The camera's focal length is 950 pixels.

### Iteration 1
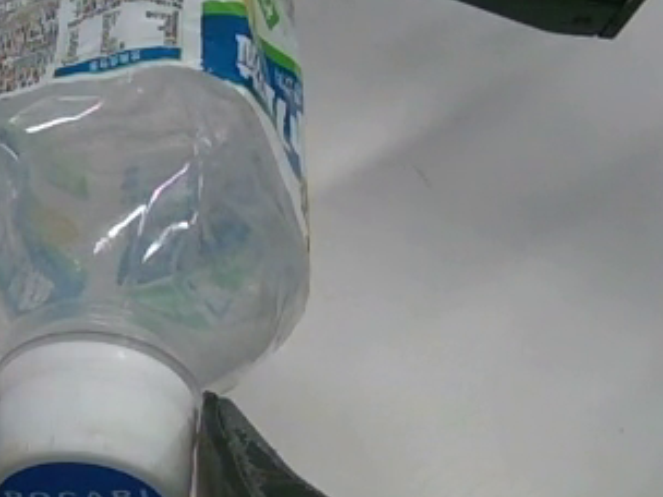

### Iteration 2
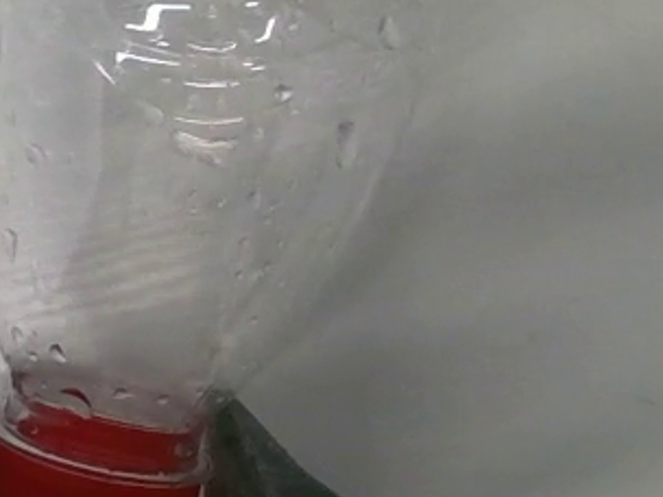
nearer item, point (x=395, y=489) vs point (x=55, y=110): Point (x=55, y=110).
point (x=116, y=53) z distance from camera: 11 cm.
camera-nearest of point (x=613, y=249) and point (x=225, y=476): Point (x=225, y=476).
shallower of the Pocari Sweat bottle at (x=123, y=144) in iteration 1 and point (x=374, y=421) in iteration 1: The Pocari Sweat bottle at (x=123, y=144) in iteration 1.
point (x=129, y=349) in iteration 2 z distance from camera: 11 cm.
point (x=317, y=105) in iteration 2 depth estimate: 12 cm.
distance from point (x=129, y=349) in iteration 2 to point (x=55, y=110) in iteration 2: 3 cm.
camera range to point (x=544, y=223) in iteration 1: 54 cm.
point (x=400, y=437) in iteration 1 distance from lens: 45 cm.
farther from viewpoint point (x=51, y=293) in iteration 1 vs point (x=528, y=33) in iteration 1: Point (x=528, y=33) in iteration 1.
